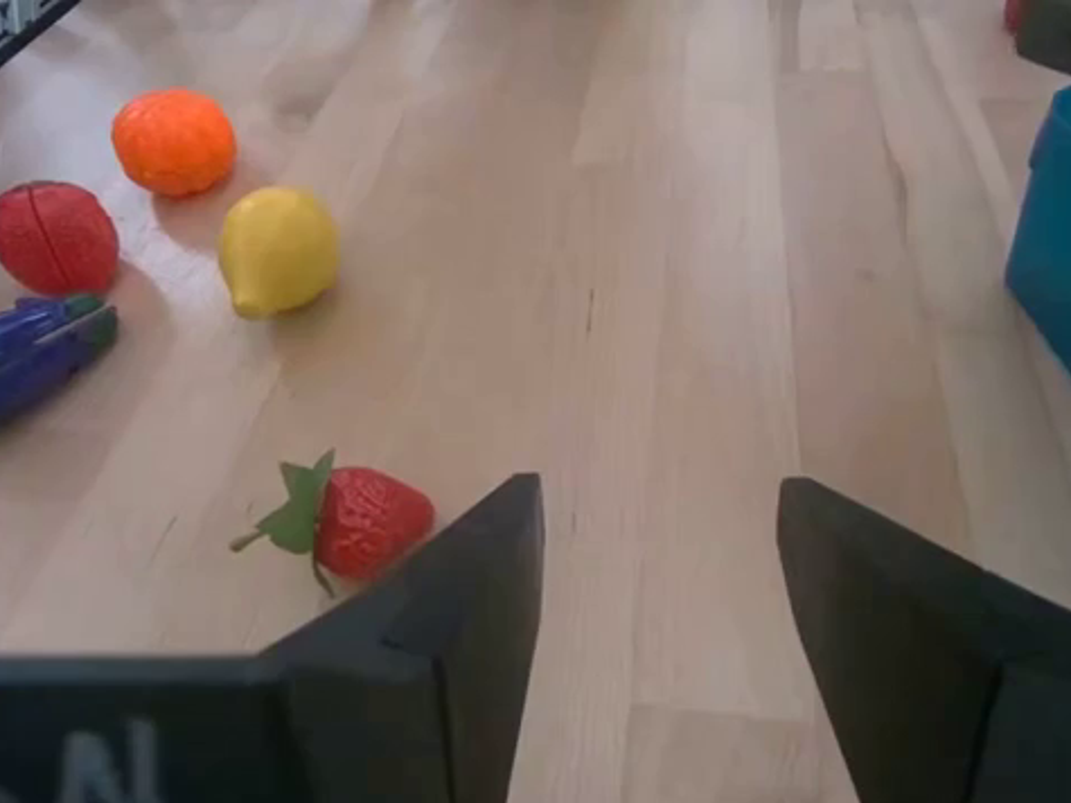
The way the strawberry near x=355, y=517 must go, vertically in the frame, to land at the lemon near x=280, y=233 is up.
To reach the horizontal middle of the picture, the lemon must slide right.
For the strawberry near x=355, y=517 to be centred across the width of the image, it must move to the right.
